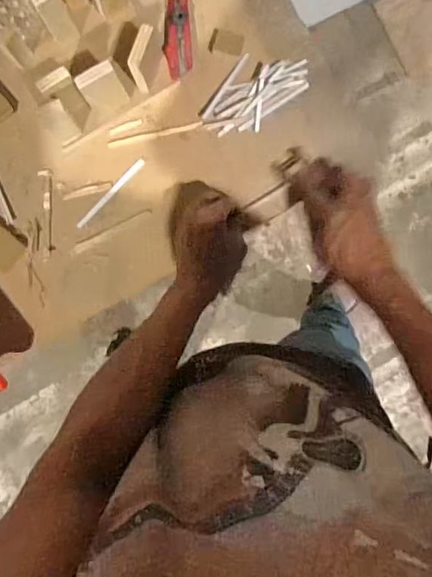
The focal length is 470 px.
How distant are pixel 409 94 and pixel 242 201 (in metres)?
0.96

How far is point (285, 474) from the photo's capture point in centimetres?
31.4

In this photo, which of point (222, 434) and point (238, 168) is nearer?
point (222, 434)

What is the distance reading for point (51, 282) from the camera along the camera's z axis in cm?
57.3

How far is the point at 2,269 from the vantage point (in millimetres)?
559

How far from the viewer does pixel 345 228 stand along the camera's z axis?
506mm

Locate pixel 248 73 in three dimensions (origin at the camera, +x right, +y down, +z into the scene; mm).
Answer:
(42, -278, 573)

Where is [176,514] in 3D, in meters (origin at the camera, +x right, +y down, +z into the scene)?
(-0.023, 0.119, 0.283)

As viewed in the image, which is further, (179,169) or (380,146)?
(380,146)

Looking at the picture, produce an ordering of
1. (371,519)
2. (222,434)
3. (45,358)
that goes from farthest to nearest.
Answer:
(45,358) > (222,434) > (371,519)

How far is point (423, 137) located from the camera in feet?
4.21

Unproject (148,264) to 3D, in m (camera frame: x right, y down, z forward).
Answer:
(-0.085, -0.034, 0.589)

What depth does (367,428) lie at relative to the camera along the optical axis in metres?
0.34

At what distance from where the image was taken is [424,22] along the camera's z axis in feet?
4.14

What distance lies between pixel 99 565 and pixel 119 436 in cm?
12.7

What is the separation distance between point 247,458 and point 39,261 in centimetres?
36.0

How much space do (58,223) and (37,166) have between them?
77mm

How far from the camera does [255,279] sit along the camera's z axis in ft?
4.25

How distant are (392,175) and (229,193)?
870 millimetres

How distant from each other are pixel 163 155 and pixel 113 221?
10.3 cm

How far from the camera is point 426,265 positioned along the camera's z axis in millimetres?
1291

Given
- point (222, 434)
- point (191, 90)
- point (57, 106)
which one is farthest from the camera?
point (191, 90)

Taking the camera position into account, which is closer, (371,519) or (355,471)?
(371,519)
